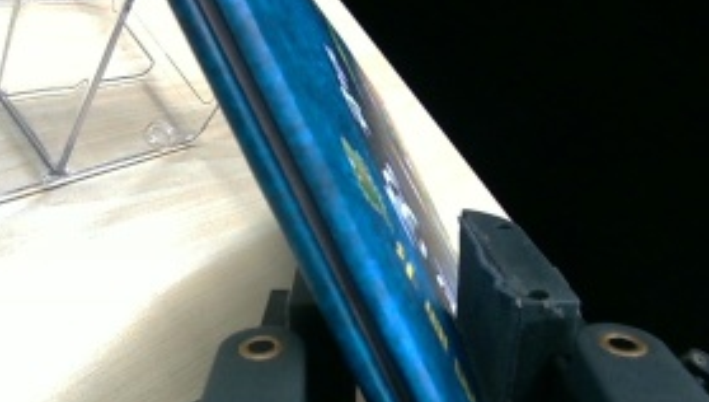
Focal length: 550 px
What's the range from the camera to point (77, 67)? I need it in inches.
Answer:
Somewhere near 11.1 inches.
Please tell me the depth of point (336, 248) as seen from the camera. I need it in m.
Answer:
Its depth is about 0.069 metres.
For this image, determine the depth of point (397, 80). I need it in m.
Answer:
That's 0.488 metres.
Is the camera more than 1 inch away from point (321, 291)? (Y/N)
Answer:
Y
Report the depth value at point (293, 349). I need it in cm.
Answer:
Maybe 7.3 centimetres.
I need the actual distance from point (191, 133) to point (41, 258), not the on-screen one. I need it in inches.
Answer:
Somewhere around 4.3 inches.
